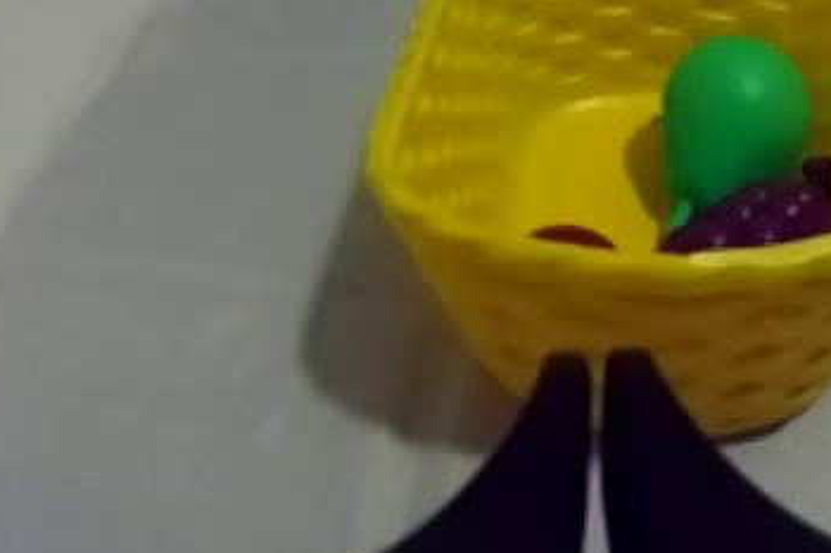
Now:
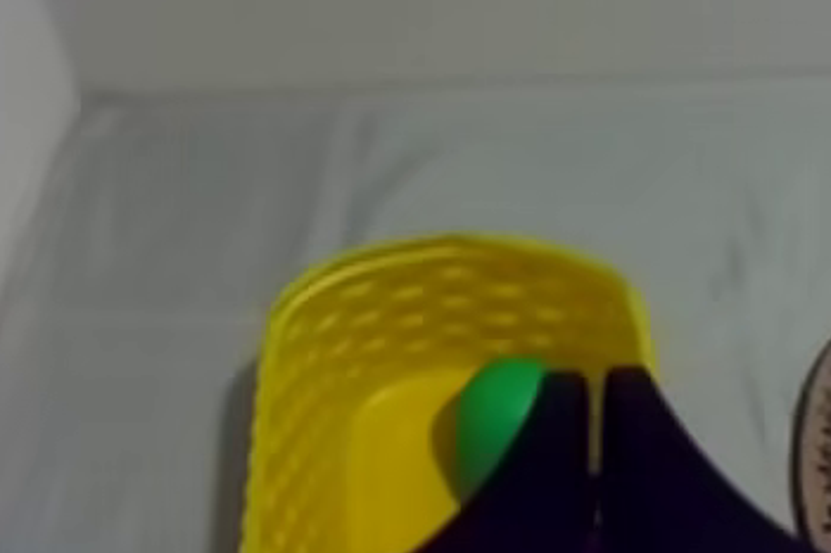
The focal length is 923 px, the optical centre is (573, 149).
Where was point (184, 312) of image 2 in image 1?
[346, 65]
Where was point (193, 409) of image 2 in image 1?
[341, 144]
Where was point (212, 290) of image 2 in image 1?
[381, 48]
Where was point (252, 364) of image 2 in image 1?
hidden
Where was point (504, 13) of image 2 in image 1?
out of view
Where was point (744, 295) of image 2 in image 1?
out of view
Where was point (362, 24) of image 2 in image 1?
out of view
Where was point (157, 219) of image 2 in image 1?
out of view
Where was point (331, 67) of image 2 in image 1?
out of view
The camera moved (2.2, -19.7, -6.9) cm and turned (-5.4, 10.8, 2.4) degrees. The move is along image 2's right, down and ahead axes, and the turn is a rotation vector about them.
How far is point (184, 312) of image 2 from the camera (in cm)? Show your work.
Same point in image 1: (346, 65)
Lens distortion: too large to triangulate
Depth by eye ~ 55.8 cm
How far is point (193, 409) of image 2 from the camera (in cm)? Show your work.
Same point in image 1: (341, 144)
Lens distortion: too large to triangulate
Depth by eye ~ 50.8 cm
